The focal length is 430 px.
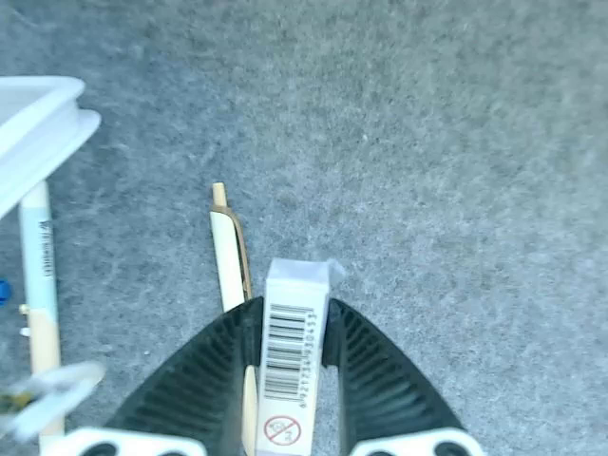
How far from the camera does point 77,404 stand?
223 millimetres

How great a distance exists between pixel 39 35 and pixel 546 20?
243 millimetres

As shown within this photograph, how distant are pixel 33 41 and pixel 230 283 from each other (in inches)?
5.93

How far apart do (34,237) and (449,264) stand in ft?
0.677

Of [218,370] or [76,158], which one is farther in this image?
[76,158]

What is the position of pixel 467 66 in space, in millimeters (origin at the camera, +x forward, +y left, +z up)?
(207, -73, 78)

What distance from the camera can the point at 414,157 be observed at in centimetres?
21.2

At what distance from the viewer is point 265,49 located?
20.6 centimetres

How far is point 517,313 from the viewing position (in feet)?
0.720

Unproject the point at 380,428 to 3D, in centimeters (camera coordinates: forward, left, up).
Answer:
(8.0, -1.2, -3.7)

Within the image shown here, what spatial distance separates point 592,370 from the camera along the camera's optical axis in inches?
8.75

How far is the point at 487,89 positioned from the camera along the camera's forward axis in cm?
20.8

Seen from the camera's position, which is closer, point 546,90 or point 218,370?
point 218,370

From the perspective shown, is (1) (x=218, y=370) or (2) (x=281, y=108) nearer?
(1) (x=218, y=370)

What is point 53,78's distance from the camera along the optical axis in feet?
0.676

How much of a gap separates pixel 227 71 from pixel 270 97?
2.4 centimetres

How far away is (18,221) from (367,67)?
0.622 feet

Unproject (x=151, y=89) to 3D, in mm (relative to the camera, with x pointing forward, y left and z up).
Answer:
(208, 80, 67)

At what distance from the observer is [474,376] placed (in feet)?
0.731

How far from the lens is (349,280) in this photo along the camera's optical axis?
8.58 inches
